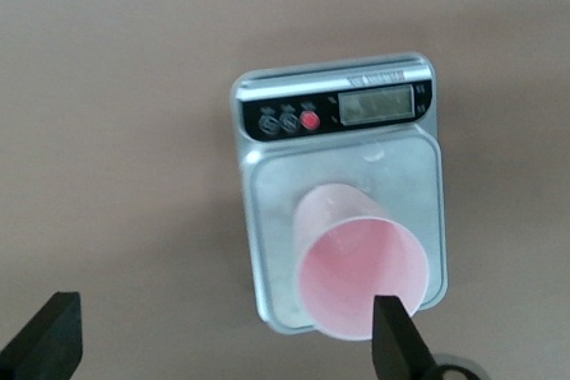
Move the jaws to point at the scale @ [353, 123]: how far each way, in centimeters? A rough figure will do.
7 centimeters to the right and 5 centimeters up to line up with the scale.
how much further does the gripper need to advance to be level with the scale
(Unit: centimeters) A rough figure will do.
16 centimeters ahead.
